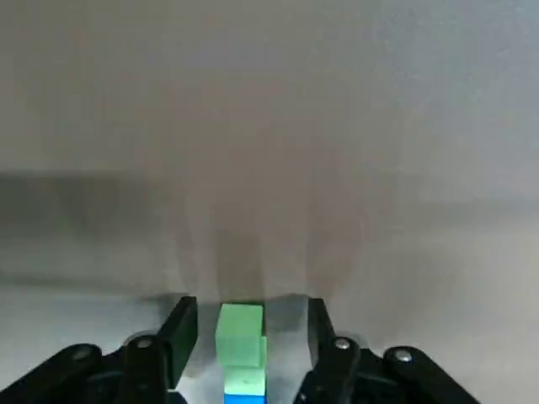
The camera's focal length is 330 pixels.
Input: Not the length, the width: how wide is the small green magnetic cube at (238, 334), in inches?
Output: Something like 0.8 inches.
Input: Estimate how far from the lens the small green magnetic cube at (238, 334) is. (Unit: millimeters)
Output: 139 millimeters or so.
